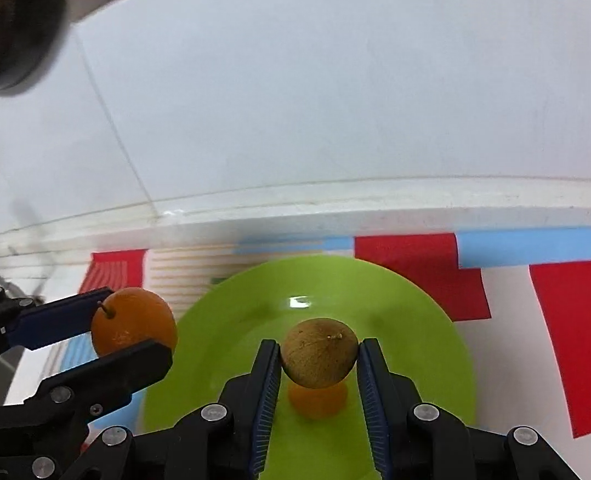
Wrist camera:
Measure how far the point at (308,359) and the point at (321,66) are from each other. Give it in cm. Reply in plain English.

Straight-line distance, the point at (308,359) to the point at (321,66): 18.0 cm.

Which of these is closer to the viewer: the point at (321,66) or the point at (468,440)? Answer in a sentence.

In the depth comparison of the point at (321,66) and the point at (468,440), the closer one is the point at (468,440).

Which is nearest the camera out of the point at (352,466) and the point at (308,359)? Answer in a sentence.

Looking at the point at (352,466) and the point at (308,359), the camera sits closer to the point at (308,359).

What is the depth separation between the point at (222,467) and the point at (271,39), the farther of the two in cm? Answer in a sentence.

From the viewpoint, the point at (271,39) is farther than the point at (222,467) by approximately 12.9 cm.

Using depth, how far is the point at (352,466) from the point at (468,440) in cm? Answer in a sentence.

The Euclidean distance from the point at (352,466) to the point at (468,440) measures 13.7 cm.

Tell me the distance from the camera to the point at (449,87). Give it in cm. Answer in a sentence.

The estimated depth of the point at (449,87) from the camera is 19.4 cm.

